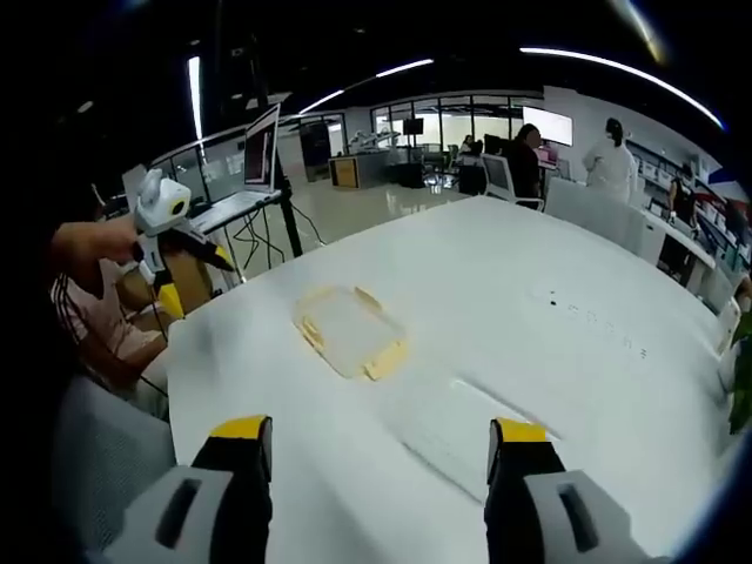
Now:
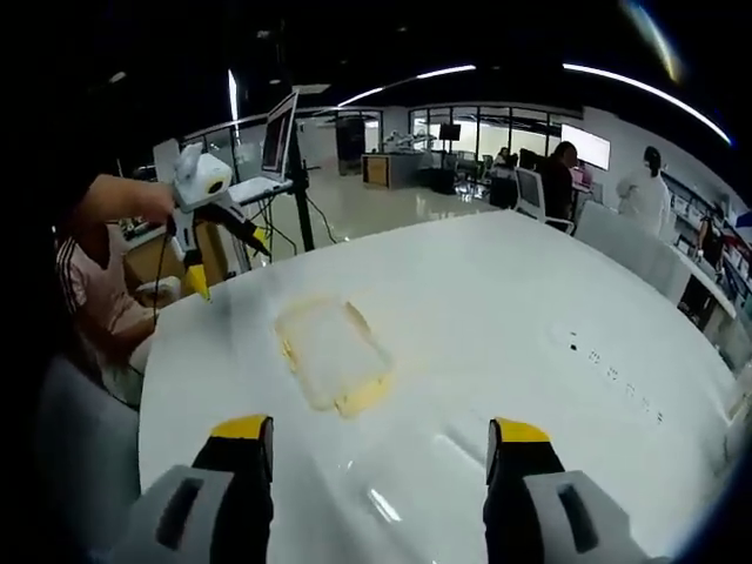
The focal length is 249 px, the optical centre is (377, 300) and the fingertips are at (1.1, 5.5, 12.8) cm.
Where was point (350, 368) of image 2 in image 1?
[370, 339]
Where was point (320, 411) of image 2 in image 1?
[350, 379]
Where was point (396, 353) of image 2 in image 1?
[407, 323]
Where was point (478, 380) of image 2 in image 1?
[479, 337]
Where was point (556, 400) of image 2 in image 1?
[547, 346]
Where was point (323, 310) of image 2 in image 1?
[336, 297]
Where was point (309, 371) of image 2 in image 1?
[335, 348]
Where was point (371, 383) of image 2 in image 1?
[391, 346]
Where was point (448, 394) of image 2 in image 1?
[456, 349]
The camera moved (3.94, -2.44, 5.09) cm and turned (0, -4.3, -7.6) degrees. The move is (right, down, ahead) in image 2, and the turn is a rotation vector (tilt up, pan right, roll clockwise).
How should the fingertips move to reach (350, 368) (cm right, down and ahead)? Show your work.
Match in image 1: (370, 339)
Lens distortion: small
With the camera's turn undone = (370, 339) rotated by (0, 4.3, 7.6) degrees = (384, 339)
Shift in x = 384 − 350 = 34 px
Pixels from centre = 384 − 377 = 7 px
Depth = (focal length × move right − pixels from centre × move ahead) / shift = (249 × 3.94 − 7 × 5.09) / 34 = (981.06 − 35.63) / 34 = 945.43 / 34 = 27.8 cm
Right of the camera ≈ -3.1 cm
Down from the camera ≈ 7.8 cm
From the fingertips = (right, down, depth) − fingertips = (-3.1, 7.8, 27.8) − (1.1, 5.5, 12.8) = (-4.2, 2.3, 15.0) cm
Is that point where the fingertips would close? no
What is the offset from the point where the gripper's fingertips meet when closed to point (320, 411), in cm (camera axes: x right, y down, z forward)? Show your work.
Match in image 1: (350, 379)
Lens distortion: too large to triangulate
Depth ≈ 23.2 cm
Right of the camera ≈ -5.8 cm
Down from the camera ≈ 11.4 cm
From the fingertips = (right, down, depth) − fingertips = (-5.8, 11.4, 23.2) − (1.1, 5.5, 12.8) = (-6.9, 5.9, 10.4) cm
Is that point where the fingertips would close? no
